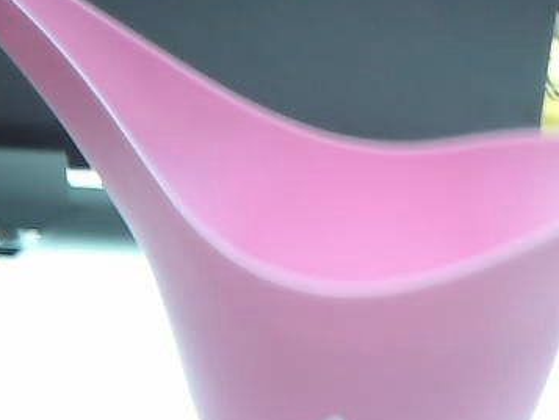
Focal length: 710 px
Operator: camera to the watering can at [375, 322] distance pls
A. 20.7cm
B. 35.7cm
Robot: A. 20.7cm
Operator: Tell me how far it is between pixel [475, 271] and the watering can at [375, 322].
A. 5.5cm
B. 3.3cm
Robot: B. 3.3cm
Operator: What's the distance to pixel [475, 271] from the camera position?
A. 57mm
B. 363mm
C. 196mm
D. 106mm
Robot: C. 196mm
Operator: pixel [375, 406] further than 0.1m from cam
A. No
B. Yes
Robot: B. Yes
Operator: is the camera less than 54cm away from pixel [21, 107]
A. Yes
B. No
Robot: B. No
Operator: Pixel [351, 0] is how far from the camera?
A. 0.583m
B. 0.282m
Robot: A. 0.583m
